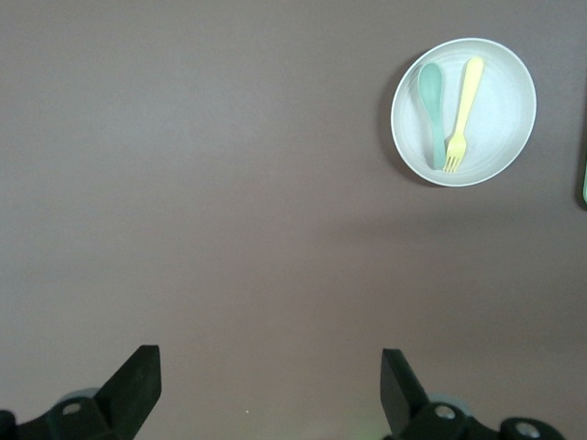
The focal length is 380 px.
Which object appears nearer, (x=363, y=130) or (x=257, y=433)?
(x=363, y=130)

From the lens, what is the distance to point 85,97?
0.565 metres

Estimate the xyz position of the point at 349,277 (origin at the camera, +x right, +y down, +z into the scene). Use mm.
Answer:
(91, 93, 608)

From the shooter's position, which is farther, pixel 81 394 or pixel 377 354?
pixel 81 394

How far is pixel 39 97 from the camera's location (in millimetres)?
568

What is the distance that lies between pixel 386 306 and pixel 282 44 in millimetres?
435

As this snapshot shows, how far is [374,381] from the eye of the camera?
2.117 feet

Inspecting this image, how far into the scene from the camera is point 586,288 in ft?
1.946

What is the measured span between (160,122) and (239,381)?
456 millimetres

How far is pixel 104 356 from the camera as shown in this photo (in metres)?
0.660

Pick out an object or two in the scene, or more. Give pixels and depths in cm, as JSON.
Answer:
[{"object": "plate", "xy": [504, 119], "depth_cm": 54.3}]

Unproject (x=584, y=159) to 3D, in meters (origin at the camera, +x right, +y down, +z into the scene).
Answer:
(0.433, -0.090, 0.552)

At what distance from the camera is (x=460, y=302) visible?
60.7cm

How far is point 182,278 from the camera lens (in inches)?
24.47

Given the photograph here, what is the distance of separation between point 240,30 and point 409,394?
542 mm

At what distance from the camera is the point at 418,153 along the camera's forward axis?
558 mm

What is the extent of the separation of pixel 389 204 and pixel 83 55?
506 mm

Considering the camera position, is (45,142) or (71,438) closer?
(71,438)
